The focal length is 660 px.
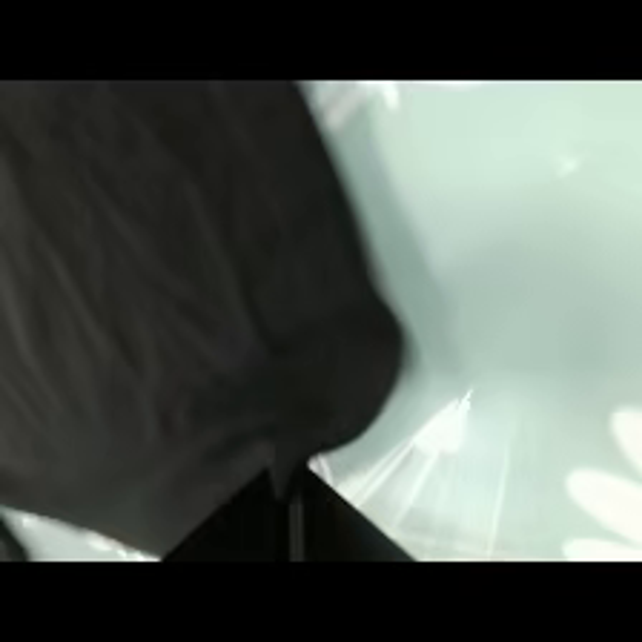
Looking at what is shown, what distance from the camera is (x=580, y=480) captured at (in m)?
0.16

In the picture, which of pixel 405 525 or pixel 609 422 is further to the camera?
pixel 405 525

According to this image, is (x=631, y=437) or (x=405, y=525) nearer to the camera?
(x=631, y=437)

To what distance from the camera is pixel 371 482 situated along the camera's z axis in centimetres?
21.5

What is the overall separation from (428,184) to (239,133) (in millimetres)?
54

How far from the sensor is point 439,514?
0.658ft

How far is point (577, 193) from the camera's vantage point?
125 mm

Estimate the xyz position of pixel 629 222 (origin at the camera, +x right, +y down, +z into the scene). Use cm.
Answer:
(6.5, -2.5, 12.3)

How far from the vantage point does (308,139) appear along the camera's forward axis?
15.7 centimetres

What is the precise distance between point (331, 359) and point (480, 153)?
7.7cm

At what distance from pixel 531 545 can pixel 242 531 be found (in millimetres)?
89

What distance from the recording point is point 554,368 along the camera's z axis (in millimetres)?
148

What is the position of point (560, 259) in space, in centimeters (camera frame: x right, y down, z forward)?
(5.7, -2.0, 13.4)

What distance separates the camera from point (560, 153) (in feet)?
0.41

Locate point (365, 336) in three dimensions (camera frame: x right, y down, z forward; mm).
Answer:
(24, -5, 180)

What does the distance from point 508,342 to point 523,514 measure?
55 mm

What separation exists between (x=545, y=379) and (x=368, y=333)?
1.87 inches

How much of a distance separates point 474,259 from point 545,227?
0.69 inches

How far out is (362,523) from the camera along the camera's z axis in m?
0.15

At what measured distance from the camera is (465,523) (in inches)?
7.69

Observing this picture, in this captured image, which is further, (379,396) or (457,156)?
(379,396)
